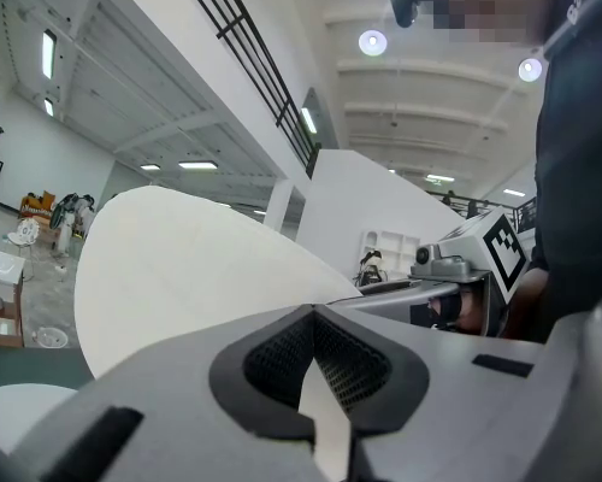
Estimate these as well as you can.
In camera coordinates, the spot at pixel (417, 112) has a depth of 3.860 metres.
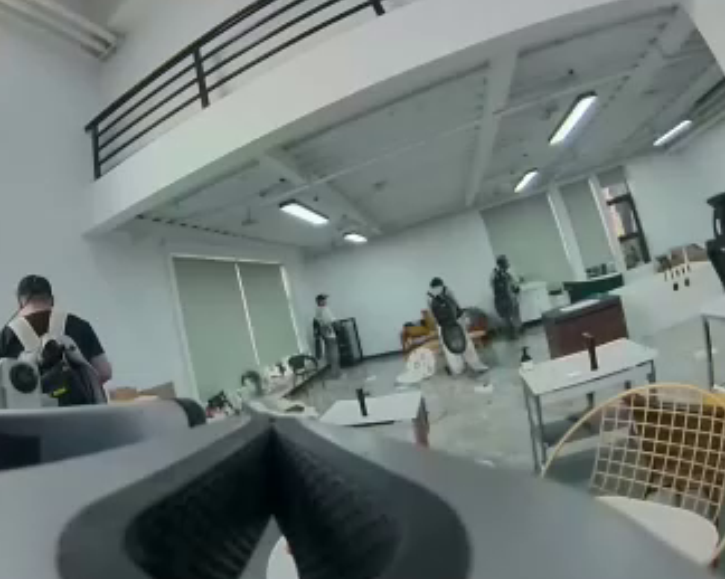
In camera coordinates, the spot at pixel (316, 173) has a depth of 3.597 metres.
